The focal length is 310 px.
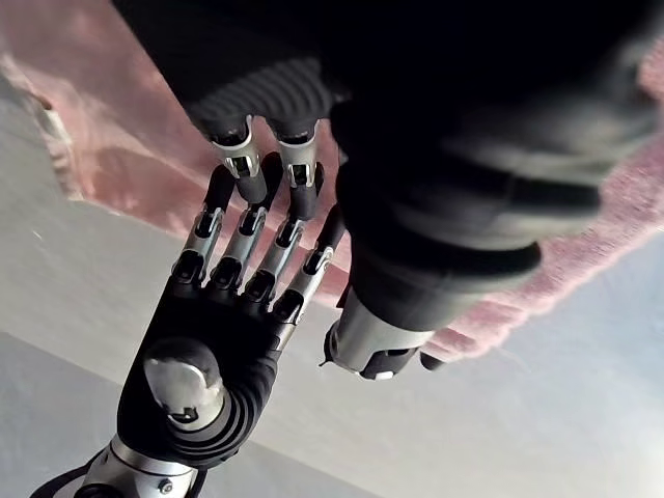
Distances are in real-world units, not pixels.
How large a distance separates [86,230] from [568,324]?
0.539 meters

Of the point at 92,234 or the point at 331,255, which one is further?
the point at 92,234

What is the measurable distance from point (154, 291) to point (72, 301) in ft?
0.677

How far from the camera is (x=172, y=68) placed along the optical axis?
7.2 centimetres

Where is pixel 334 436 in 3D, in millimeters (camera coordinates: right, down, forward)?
(-11, 350, 630)

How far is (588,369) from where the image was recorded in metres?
0.338

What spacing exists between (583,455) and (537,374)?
24.1 cm

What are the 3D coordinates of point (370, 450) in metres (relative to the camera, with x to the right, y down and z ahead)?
(0.062, 0.379, 0.629)

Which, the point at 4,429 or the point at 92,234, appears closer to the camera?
the point at 92,234

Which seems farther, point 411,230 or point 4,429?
point 4,429

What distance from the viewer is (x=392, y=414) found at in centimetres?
51.4

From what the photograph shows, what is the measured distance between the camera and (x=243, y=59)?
0.065m

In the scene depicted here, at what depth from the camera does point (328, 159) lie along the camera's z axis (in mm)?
179

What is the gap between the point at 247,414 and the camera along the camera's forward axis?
12.7cm

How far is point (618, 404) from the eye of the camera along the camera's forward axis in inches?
14.35

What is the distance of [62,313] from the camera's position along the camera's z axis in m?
0.557

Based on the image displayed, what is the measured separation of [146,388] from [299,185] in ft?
0.364
